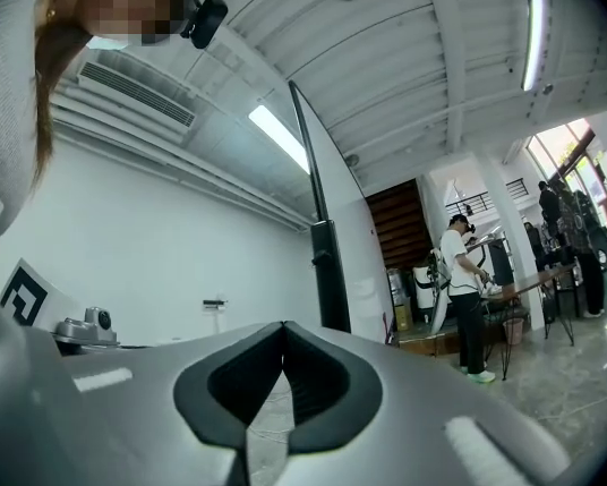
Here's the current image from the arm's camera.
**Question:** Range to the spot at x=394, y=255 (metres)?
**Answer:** 3.49

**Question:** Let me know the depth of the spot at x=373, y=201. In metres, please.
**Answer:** 3.08

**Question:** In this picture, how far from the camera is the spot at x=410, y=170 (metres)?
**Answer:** 2.19

